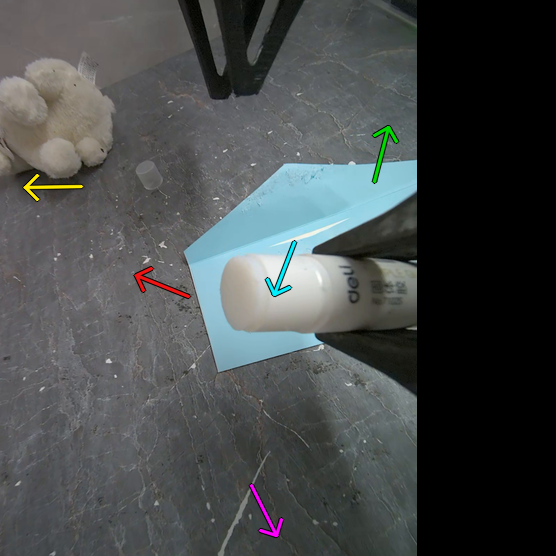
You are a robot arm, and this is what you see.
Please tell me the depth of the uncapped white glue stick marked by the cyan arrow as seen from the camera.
Approx. 60 mm
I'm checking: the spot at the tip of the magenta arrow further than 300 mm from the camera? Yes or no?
No
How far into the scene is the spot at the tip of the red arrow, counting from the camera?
Approx. 253 mm
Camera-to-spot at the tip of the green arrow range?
Approx. 268 mm
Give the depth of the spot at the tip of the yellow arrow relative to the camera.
Approx. 415 mm
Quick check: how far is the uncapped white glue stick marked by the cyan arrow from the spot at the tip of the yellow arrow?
Approx. 508 mm
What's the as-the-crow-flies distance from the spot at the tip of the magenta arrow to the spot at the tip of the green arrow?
Approx. 369 mm
